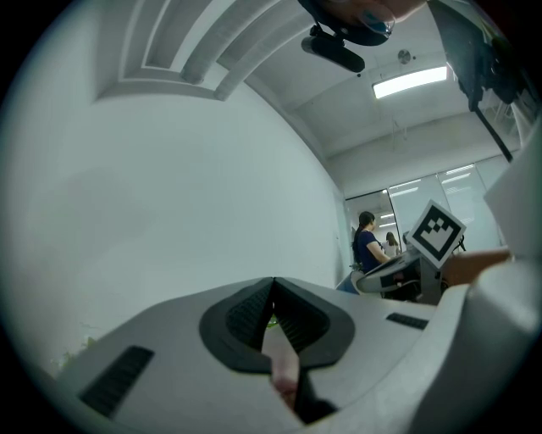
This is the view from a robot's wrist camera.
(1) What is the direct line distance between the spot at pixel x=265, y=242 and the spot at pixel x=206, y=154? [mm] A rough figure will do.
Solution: approx. 489 millimetres
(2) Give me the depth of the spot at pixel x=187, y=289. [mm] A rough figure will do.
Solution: approx. 332 millimetres
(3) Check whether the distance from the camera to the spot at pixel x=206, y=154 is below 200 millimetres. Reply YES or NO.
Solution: NO
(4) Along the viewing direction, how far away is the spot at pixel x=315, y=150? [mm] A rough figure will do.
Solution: approx. 2266 millimetres
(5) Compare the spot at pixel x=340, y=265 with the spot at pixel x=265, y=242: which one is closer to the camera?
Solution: the spot at pixel x=265, y=242
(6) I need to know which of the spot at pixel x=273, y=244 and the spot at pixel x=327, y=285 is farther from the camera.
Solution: the spot at pixel x=327, y=285
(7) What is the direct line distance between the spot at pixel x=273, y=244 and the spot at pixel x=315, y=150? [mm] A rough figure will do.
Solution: approx. 2300 millimetres
